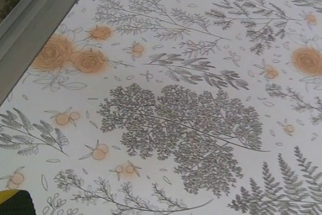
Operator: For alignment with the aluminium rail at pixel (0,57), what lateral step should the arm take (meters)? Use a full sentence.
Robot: Centering the tool tip on the aluminium rail at pixel (0,57) calls for a sideways translation of 0.192 m to the left.
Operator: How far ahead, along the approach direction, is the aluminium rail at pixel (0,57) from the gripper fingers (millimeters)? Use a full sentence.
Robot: The fingertips would come level with the aluminium rail at pixel (0,57) after a forward move of 238 mm.
